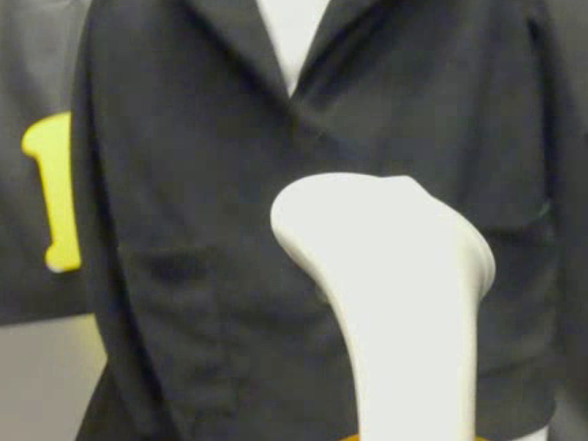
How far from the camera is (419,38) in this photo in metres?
0.32

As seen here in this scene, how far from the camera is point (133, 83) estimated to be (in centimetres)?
33.1

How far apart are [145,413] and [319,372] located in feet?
0.62

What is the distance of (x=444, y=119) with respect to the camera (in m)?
0.32

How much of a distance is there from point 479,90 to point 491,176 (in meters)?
0.08

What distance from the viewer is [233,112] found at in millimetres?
321

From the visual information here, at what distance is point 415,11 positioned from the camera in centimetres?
31.5

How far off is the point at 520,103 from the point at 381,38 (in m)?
0.13

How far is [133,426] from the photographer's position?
381mm

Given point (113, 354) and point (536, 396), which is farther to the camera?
point (113, 354)

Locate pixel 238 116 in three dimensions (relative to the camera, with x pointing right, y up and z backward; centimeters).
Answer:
(-4.5, 8.8, -32.1)

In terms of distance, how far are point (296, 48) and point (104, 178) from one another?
0.664 feet

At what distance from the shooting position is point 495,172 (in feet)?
1.05

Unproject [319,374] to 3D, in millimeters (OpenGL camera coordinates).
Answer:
(16, -139, -331)

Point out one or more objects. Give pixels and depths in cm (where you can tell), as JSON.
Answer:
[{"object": "white plastic garment steamer", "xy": [400, 367]}, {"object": "black jacket", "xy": [221, 217], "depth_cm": 32.9}]

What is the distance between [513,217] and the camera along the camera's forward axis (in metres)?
0.31

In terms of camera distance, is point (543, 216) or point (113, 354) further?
point (113, 354)
